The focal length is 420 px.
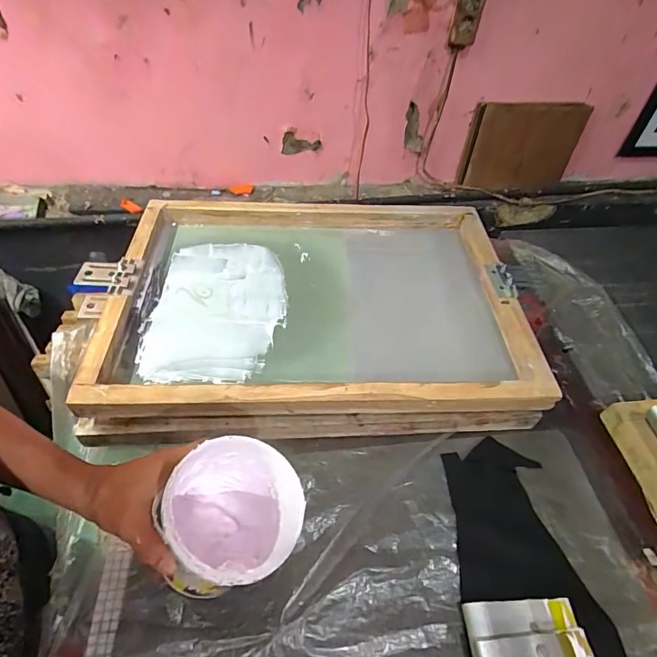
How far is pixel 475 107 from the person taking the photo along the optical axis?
3.770ft

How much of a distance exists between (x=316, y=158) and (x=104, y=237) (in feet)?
2.239

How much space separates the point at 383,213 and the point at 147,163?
82.5 cm

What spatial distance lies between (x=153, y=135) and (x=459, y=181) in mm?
939

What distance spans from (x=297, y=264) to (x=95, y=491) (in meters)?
0.511

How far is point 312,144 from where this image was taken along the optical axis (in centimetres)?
121.2

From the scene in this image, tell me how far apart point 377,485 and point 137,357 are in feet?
1.305

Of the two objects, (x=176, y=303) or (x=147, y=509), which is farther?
(x=176, y=303)

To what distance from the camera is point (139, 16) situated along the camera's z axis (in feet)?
3.329

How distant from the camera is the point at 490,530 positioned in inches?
21.48

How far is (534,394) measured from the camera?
579 millimetres

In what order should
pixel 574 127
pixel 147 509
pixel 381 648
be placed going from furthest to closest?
pixel 574 127
pixel 381 648
pixel 147 509

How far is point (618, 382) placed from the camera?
711mm

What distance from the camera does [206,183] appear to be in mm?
1345

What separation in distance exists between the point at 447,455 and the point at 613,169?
127.8cm

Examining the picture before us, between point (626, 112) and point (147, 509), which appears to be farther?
point (626, 112)

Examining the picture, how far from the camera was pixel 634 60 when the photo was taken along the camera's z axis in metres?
1.075

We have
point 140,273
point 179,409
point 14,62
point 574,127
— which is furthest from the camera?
point 574,127

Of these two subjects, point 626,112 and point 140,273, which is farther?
point 626,112

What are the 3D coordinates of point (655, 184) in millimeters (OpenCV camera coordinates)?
(1078, -472, 1375)

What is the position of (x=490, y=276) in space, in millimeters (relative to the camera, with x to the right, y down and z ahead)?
(284, -91, 734)

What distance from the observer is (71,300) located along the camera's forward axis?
1.399 meters

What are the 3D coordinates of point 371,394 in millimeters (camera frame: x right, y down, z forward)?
(58, 89, 559)
